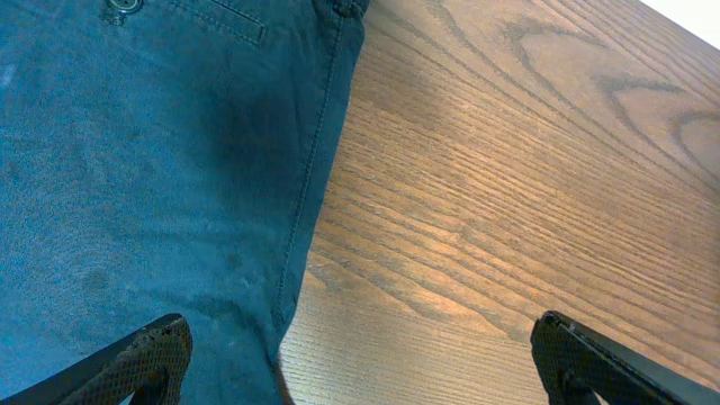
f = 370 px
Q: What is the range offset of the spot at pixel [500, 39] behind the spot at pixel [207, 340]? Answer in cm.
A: From the camera, the spot at pixel [500, 39] is more distant than the spot at pixel [207, 340] by 9.8 centimeters.
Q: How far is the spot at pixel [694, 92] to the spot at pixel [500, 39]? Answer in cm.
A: The 3D distance between the spot at pixel [694, 92] and the spot at pixel [500, 39] comes to 23.6 centimeters.
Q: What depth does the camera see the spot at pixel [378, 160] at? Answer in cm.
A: The picture puts the spot at pixel [378, 160] at a depth of 27.8 centimeters.
